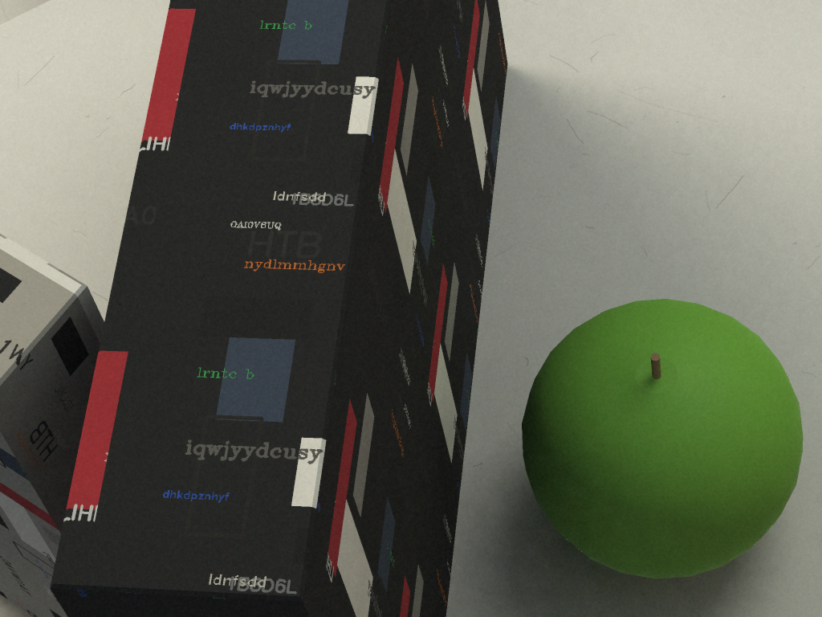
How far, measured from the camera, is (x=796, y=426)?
654 mm

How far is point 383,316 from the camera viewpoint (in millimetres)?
572

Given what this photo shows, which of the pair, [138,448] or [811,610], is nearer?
[138,448]

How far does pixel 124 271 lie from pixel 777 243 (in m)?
0.276

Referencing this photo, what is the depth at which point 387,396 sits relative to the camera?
58.1 centimetres

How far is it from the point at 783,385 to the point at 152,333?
20.7 centimetres

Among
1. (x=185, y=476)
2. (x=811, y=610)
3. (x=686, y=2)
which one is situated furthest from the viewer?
(x=686, y=2)

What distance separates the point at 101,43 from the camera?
0.821m

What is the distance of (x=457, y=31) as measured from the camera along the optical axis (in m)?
0.677

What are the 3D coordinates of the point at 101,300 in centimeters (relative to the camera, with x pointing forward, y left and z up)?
(76.5, 10.2, 0.3)

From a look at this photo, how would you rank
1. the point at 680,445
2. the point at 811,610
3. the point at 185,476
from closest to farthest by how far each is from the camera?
1. the point at 185,476
2. the point at 680,445
3. the point at 811,610

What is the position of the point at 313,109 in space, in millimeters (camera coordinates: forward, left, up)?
(553, 23, 47)

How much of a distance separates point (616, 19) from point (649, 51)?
0.018 m

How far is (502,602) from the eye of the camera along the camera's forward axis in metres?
0.692

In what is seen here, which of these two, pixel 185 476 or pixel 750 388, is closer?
pixel 185 476

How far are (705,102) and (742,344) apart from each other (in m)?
0.146

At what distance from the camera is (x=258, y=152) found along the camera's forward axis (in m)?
0.549

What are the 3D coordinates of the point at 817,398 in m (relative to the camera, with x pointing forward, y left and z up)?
(0.713, -0.124, -0.028)

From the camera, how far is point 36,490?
567 millimetres

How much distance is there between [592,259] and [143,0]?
0.197 meters

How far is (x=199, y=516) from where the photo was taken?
1.644 ft

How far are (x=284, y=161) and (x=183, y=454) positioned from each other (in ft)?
0.258
